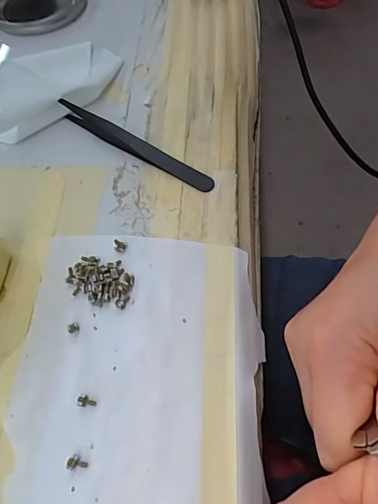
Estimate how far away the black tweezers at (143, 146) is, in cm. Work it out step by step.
Edge pixels: (58, 102), (214, 184)
Physical size across the line of sight ≈ 10.6 cm
Apparent size = √((214 − 58)² + (184 − 102)²) = 176 px
Focal length ≈ 430 px
Depth = focal length × physical size / apparent size = 430 × 10.6 / 176 = 25.9 cm
